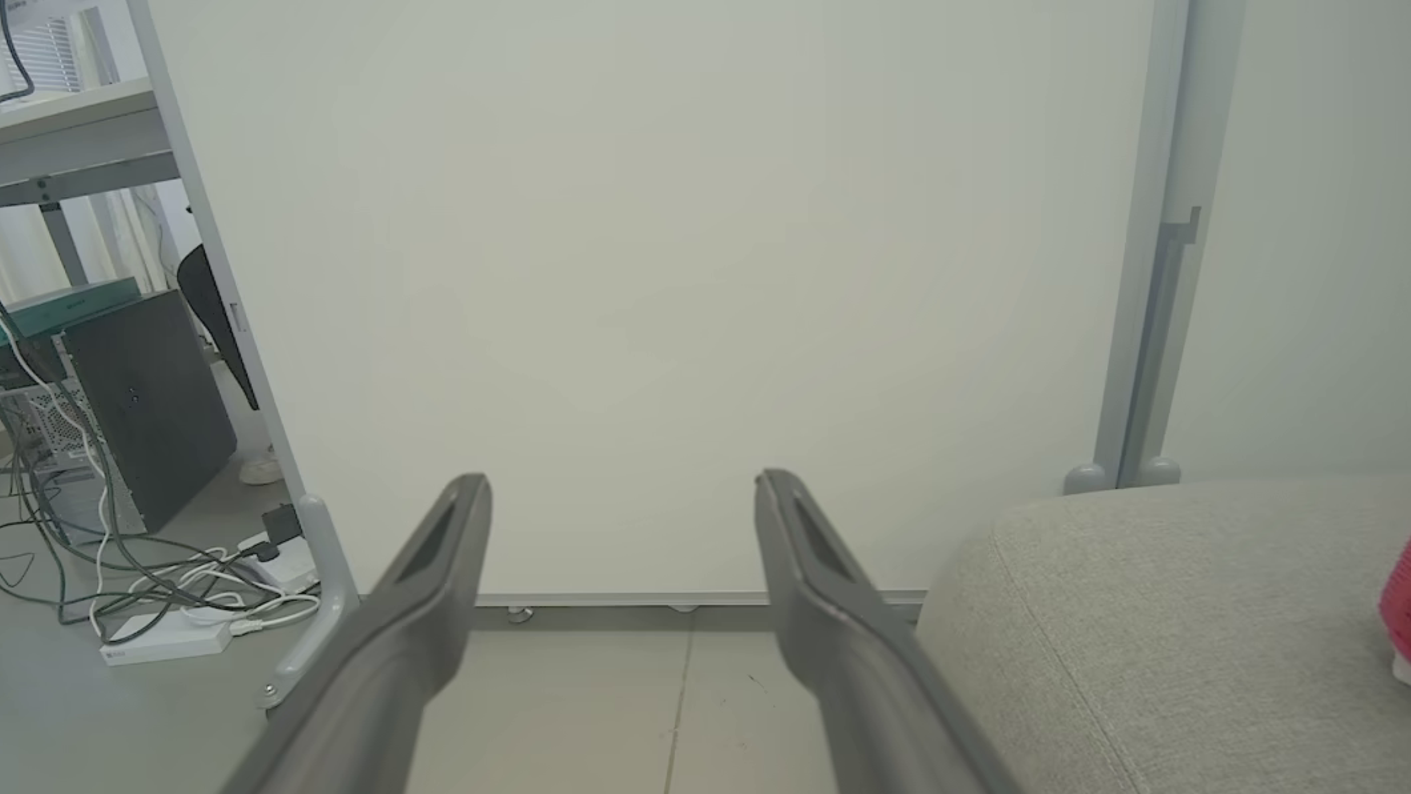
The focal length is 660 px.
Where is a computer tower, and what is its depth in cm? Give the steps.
Position in the image: (127, 363)
Edges: (77, 322), (154, 531)
Span in pixels = √((154 - 77)² + (531 - 322)²) = 223 px
Actual span ≈ 44.8 cm
Depth = focal length · actual span / span in pixels = 660 · 44.8 / 223 = 132.6 cm
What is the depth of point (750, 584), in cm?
80.4
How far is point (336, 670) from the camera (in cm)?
7.0
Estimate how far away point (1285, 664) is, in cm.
27.1
